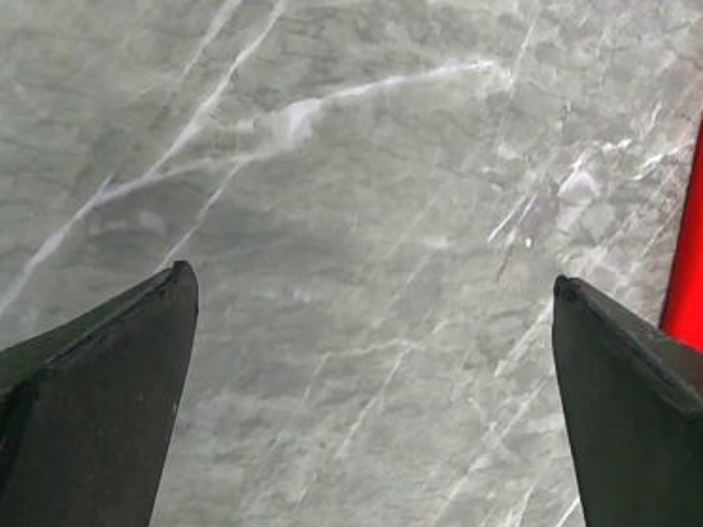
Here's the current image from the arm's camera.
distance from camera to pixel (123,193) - 0.22 m
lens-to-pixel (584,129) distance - 0.30 m
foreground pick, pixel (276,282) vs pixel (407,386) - pixel (276,282)
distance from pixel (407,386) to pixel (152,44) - 0.16 m
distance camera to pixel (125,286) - 0.23 m
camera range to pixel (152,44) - 0.21 m
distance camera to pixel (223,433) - 0.26 m
